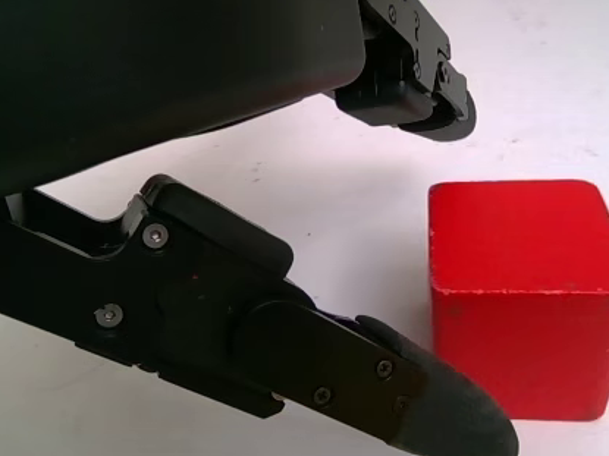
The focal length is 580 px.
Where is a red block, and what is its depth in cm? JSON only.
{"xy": [531, 274], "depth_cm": 14.3}
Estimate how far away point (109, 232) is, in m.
0.090
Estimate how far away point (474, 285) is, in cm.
14.2
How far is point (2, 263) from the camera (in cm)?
7.4
